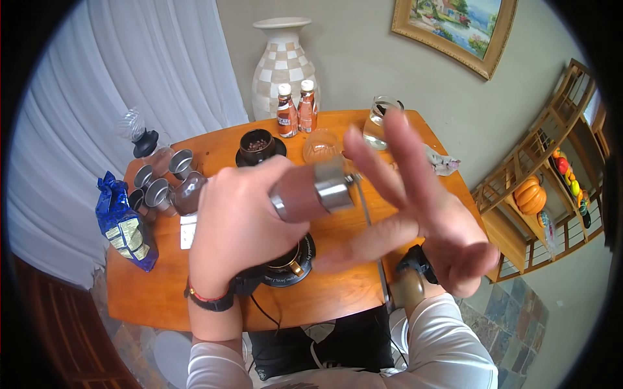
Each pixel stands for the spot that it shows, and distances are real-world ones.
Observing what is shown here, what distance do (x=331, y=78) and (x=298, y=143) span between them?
0.741m

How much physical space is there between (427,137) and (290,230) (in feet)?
2.102

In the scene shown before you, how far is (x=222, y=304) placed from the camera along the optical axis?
205 mm

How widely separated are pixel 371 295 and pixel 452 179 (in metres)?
0.440

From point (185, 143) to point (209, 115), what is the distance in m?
0.907

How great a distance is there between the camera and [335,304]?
36.6 centimetres

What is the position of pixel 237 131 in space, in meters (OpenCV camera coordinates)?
(-0.255, -0.235, 0.608)

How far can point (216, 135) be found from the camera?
57.7 cm

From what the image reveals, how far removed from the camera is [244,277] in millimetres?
225

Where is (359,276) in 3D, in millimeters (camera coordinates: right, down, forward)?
(98, 158, 393)

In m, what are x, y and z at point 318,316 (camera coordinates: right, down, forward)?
(0.011, 0.231, 0.354)

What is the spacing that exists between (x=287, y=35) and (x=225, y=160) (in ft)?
2.447

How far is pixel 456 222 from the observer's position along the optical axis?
0.089m

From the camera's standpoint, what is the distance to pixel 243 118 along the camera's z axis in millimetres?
1464

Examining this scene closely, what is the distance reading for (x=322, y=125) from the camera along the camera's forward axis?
0.584 metres

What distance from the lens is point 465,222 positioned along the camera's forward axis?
3.63 inches

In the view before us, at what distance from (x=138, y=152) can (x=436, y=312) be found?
0.789 meters

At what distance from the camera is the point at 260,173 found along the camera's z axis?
0.551 ft
